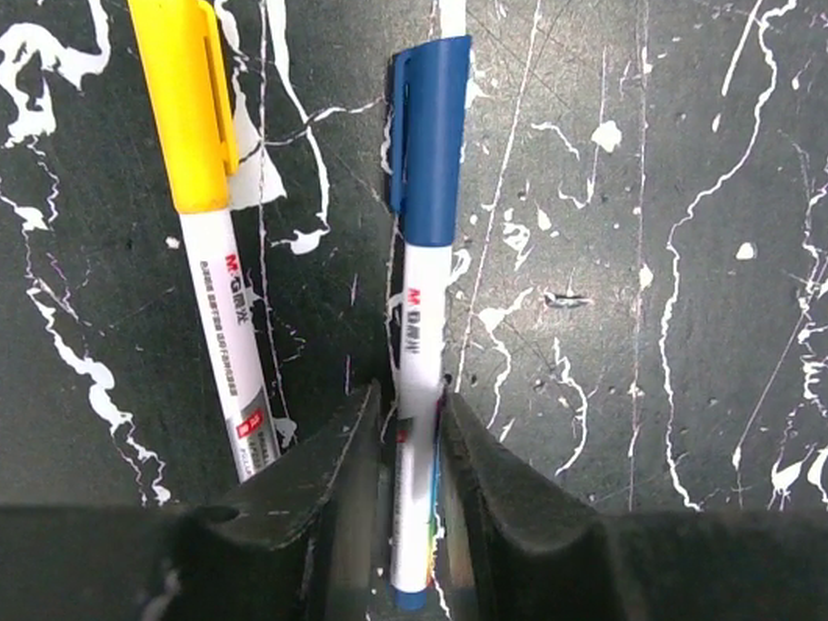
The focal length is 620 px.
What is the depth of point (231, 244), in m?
0.13
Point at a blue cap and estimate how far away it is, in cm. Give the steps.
Pixel: (431, 71)
Edge pixels: (423, 246), (432, 41)
Size in the image = √((432 − 423)² + (246 − 41)²) = 205 px
Real size ≈ 4.0 cm
Distance from the camera = focal length × real size / size in the image = 620 × 4.0 / 205 = 12.1 cm
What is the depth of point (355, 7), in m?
0.12
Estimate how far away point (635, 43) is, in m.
0.13
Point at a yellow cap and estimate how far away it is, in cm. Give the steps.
Pixel: (174, 21)
Edge pixels: (150, 99), (226, 82)
Size in the image = √((226 − 150)² + (99 − 82)²) = 78 px
Real size ≈ 1.5 cm
Distance from the camera = focal length × real size / size in the image = 620 × 1.5 / 78 = 11.9 cm
